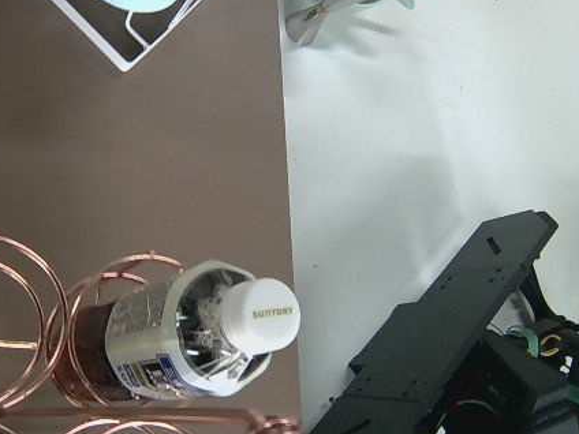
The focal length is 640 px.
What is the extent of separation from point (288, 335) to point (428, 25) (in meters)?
0.677

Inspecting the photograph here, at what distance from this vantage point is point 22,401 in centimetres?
43.7

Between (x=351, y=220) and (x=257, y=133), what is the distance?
0.205 metres

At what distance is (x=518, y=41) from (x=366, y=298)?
19.05 inches

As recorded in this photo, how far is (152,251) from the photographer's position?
1.659 feet

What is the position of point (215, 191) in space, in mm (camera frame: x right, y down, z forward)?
(-64, -22, 545)

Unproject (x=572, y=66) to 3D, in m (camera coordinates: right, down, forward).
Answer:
(0.433, -0.232, 1.005)

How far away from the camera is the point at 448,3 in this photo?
89.5cm

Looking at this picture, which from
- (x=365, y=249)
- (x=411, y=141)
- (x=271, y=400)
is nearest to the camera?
(x=271, y=400)

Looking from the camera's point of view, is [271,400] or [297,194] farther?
[297,194]

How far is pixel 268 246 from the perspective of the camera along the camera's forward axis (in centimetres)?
55.9

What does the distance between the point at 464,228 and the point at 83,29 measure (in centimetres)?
52.7

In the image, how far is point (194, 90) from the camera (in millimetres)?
556

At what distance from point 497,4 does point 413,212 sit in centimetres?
37.7

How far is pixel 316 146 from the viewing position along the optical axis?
73.5cm

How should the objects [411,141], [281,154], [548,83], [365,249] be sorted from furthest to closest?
[548,83] > [411,141] > [365,249] > [281,154]

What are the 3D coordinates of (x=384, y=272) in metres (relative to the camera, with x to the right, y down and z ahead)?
(0.109, 0.064, 0.746)

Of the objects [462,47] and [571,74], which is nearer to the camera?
[462,47]

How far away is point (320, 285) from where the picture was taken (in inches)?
27.48

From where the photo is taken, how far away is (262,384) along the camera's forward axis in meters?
0.528

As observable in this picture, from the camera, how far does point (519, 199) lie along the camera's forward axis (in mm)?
884

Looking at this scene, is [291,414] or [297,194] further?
[297,194]

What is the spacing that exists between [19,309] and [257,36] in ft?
1.072
